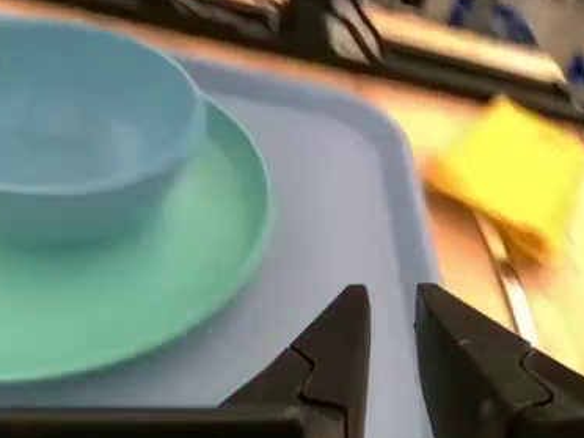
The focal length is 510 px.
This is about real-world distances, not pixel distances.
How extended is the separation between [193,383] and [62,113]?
18.2cm

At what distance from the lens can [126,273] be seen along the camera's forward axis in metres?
0.293

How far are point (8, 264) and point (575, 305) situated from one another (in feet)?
1.242

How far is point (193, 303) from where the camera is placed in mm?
277

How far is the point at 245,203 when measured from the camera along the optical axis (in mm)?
332

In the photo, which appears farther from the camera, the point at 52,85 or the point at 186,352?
the point at 52,85

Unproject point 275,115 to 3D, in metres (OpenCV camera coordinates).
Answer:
(-0.013, -0.090, 0.445)

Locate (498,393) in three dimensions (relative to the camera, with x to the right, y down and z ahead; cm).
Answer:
(2.5, 2.1, 5.9)

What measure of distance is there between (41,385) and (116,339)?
0.038 metres

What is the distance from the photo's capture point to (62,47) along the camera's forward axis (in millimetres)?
311

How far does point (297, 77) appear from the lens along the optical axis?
0.502 m

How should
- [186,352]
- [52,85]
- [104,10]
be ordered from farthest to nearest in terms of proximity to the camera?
[104,10]
[52,85]
[186,352]

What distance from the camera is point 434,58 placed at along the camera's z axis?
0.563 m

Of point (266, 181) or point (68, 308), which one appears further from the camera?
point (266, 181)

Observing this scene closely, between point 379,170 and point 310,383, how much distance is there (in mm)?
372

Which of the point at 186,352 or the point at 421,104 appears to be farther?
the point at 421,104

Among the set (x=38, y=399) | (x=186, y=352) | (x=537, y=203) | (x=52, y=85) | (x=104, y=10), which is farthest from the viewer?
(x=104, y=10)

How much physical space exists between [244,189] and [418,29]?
0.426 meters

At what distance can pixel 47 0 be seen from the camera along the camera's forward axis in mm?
480

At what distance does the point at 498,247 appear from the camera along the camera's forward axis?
390 millimetres

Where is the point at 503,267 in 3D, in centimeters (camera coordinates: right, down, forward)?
(16.2, 3.7, 37.6)

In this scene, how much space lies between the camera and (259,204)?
0.322 m

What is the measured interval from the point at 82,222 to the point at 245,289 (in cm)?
10.4
